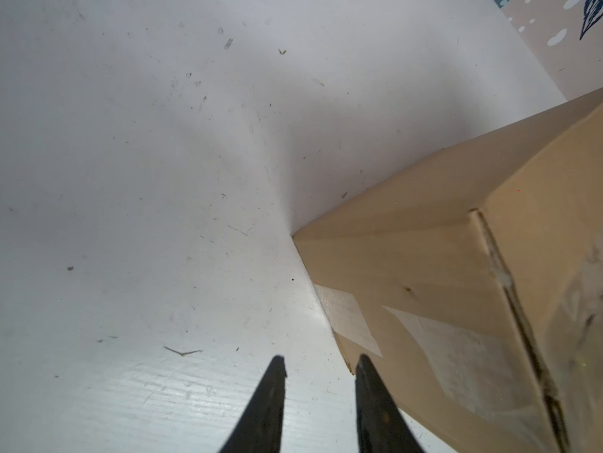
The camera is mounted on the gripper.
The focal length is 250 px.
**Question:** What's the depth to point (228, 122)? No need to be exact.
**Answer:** About 8 inches.

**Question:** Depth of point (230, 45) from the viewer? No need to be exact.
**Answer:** About 9 inches.

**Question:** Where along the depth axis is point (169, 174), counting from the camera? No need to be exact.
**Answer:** About 8 inches.

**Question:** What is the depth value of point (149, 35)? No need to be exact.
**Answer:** About 8 inches.

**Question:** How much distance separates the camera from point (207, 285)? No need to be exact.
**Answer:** About 8 inches.

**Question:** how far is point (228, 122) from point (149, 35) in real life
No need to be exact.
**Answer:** About 3 inches.

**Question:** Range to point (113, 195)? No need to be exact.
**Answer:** About 7 inches.

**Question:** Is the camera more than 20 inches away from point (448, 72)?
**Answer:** Nope.

